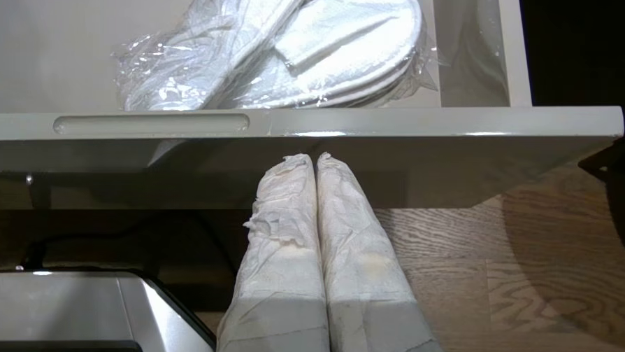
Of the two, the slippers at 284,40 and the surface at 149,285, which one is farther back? The surface at 149,285.
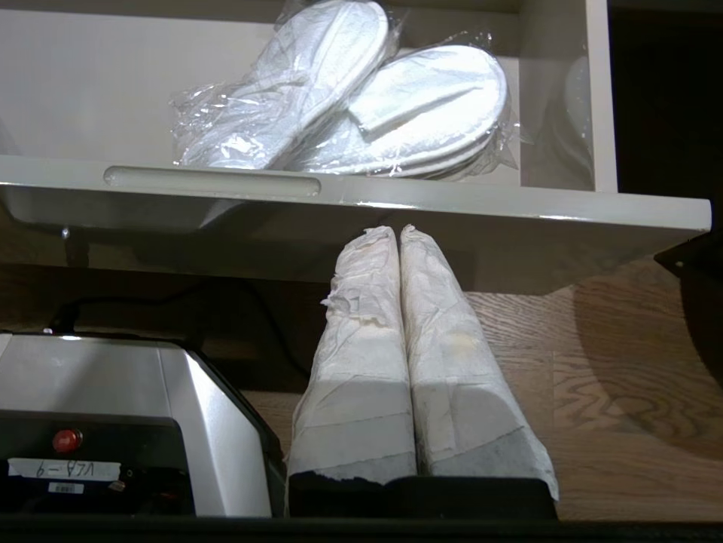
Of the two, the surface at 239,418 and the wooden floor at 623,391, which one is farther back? The wooden floor at 623,391.
